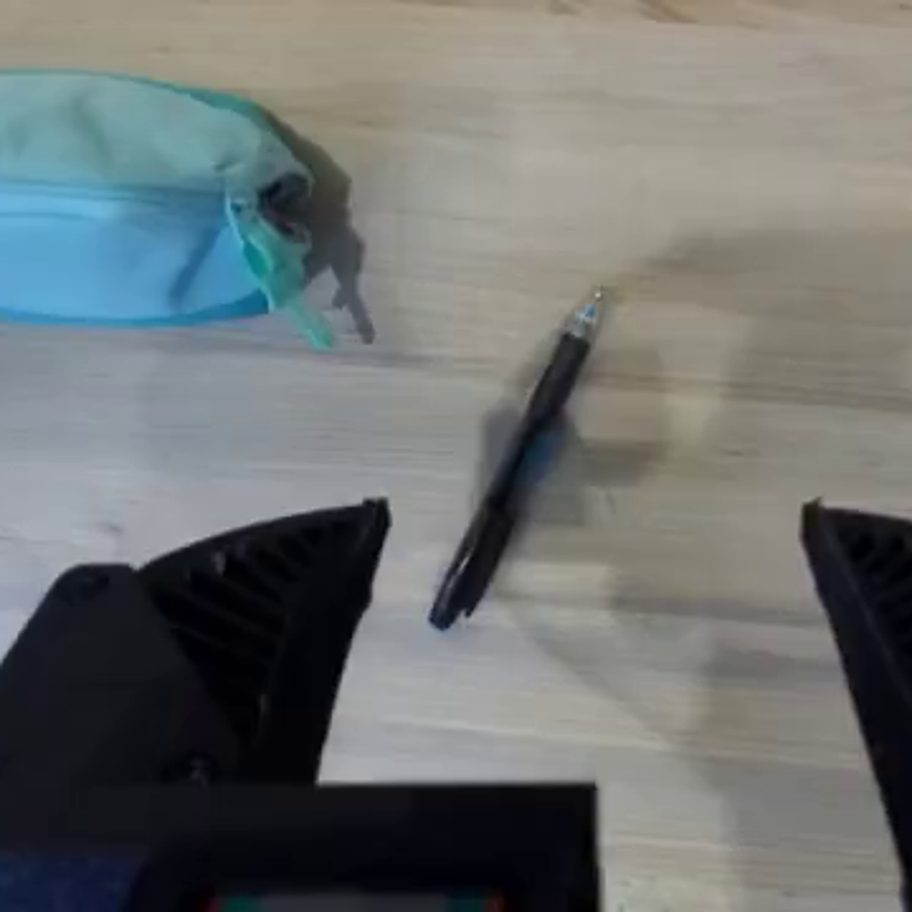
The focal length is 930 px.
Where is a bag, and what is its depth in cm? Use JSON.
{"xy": [54, 198], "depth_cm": 27.0}
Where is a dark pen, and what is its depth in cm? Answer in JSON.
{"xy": [528, 457], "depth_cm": 36.1}
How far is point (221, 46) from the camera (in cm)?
35.1
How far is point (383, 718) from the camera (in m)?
0.383
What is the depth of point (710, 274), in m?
0.354
